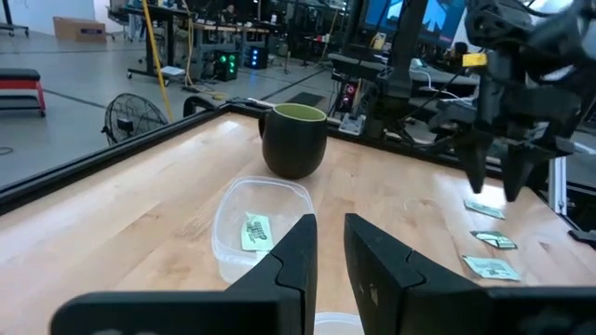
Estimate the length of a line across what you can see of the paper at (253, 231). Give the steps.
True size: about 3.2 cm
Edge pixels: (242, 231), (270, 231)
Apparent size = 270 - 242 = 28 px
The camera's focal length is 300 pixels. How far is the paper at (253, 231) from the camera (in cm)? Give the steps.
Depth = focal length * true size / apparent size = 300 * 3.2 / 28 = 34.3 cm
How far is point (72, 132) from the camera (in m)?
2.230
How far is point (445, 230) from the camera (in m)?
0.436
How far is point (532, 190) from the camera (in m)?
0.650
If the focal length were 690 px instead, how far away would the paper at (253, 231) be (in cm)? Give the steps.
Depth = focal length * true size / apparent size = 690 * 3.2 / 28 = 78.9 cm
